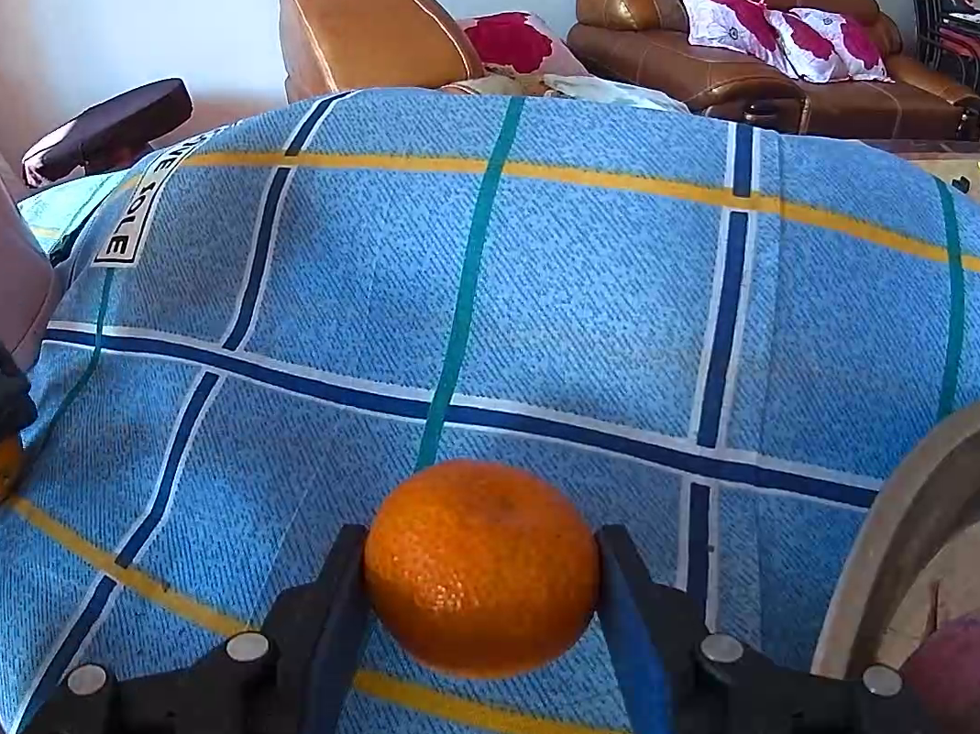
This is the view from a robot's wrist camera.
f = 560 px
Answer: to be horizontally centred in the photo, the blue checked cloth seen at (710, 327) moves left.
If the robot picked up the pebbled orange seen at (480, 563), it would carry it to the blue checked cloth seen at (710, 327) by moving it to the right in the frame.
the pebbled orange seen at (480, 563) is the destination; in depth from the camera, the blue checked cloth seen at (710, 327) goes closer
